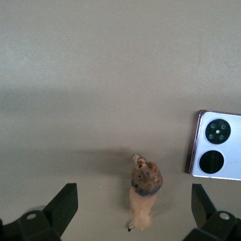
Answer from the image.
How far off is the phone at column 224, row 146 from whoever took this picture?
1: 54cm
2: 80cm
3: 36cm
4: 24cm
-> 4
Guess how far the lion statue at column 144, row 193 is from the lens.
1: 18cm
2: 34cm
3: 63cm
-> 1
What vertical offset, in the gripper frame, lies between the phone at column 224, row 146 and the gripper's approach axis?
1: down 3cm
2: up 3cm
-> 2
